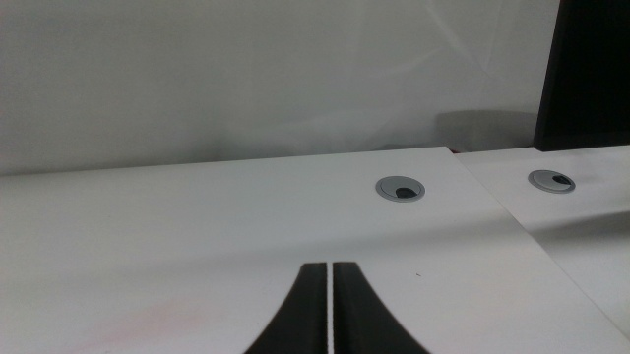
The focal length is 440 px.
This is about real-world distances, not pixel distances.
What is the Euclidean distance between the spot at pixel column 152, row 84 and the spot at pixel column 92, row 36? 7.6 centimetres.
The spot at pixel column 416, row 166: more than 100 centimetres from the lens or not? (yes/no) No.
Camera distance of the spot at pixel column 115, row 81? 50.6 centimetres.
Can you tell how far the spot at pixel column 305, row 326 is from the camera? 8.3 centimetres.
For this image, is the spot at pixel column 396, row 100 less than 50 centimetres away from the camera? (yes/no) No.
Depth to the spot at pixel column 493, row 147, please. 69.4 centimetres.
